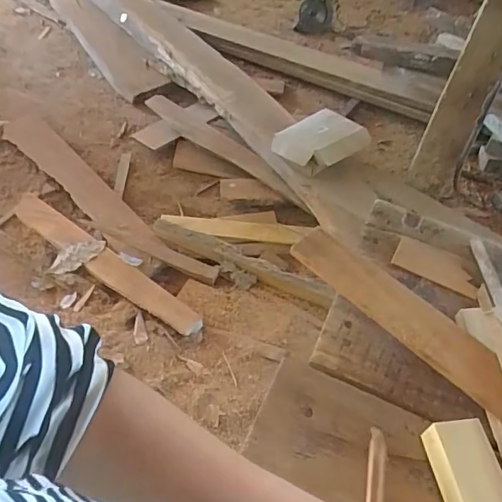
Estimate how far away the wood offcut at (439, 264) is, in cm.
60.9
